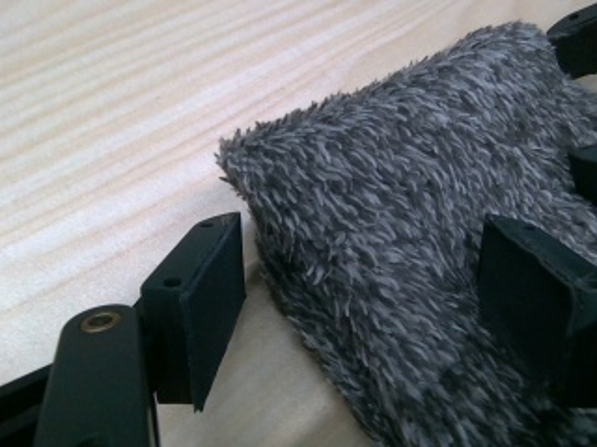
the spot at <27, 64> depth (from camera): 0.140 metres
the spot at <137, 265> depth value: 0.112 metres
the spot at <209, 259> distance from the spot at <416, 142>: 0.063 metres
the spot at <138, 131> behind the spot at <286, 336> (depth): 0.026 metres
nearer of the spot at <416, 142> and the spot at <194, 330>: The spot at <194, 330>
